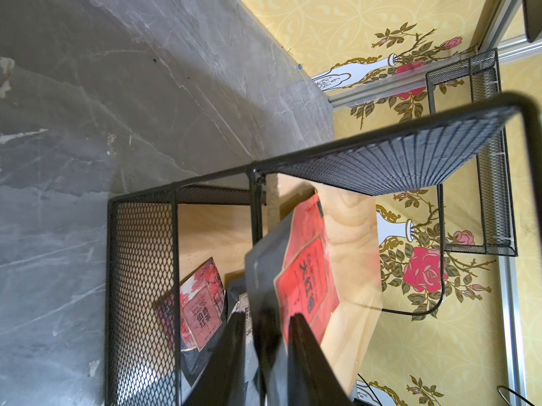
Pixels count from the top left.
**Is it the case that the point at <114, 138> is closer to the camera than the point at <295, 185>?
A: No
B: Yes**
A

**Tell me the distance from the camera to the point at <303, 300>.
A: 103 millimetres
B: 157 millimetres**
A

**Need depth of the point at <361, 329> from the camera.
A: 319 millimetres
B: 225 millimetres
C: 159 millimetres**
B

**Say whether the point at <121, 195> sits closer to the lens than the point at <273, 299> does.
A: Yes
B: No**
B

